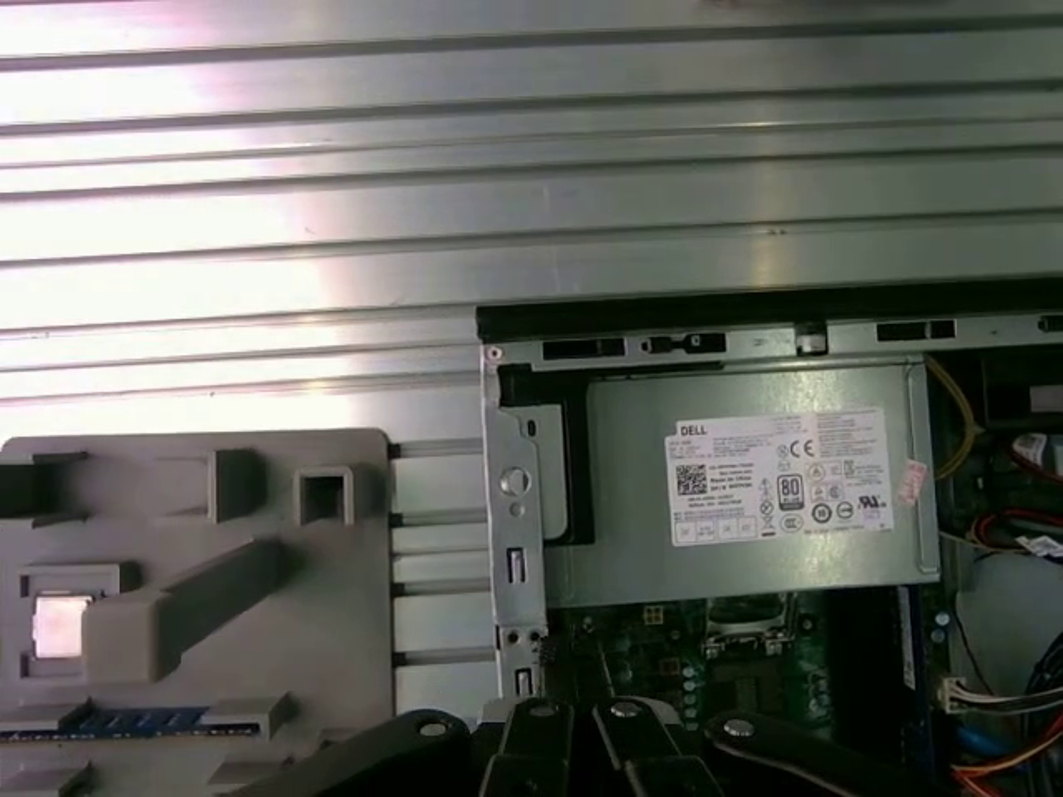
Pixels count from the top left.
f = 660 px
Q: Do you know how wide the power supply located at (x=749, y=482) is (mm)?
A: From the image, the width of the power supply located at (x=749, y=482) is estimated at 77 mm.
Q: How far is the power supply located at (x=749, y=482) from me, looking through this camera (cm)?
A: In this image, the depth of the power supply located at (x=749, y=482) is roughly 22.4 cm.
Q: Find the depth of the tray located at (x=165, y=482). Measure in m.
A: Measured from the camera, the tray located at (x=165, y=482) is 0.370 m away.
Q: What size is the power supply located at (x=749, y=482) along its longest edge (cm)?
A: The actual length of the power supply located at (x=749, y=482) is close to 11.0 cm.
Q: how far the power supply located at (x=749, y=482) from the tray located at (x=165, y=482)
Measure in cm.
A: From the power supply located at (x=749, y=482) to the tray located at (x=165, y=482) it is 31.8 cm.
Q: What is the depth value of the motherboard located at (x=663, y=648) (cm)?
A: The motherboard located at (x=663, y=648) appears at a camera distance of 36.1 cm.
